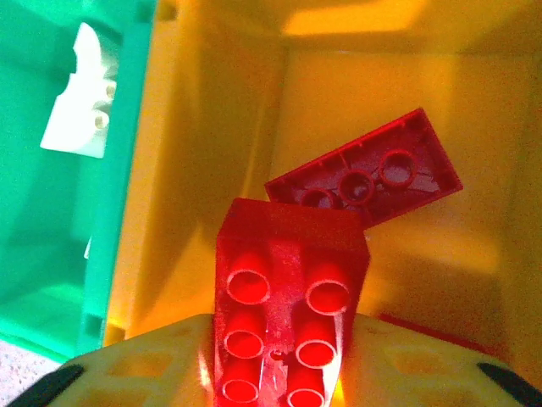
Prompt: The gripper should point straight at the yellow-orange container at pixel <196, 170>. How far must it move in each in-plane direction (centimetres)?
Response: Shift it 2.5 cm left and 3.7 cm up.

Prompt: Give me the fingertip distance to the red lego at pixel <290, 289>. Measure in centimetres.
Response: roughly 2.8 cm

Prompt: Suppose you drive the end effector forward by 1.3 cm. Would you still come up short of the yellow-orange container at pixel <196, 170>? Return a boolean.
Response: true

